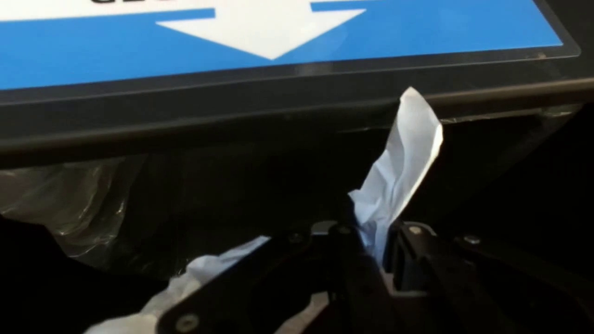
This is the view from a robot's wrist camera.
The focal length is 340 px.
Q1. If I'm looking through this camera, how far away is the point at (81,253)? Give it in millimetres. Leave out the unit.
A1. 286

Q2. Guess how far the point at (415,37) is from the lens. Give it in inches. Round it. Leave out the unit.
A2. 6

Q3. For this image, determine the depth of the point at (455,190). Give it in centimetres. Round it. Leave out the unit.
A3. 37

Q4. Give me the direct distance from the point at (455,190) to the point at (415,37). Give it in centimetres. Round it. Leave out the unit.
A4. 25

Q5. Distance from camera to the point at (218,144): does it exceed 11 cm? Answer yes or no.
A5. Yes.

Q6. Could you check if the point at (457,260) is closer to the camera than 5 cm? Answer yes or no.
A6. No.

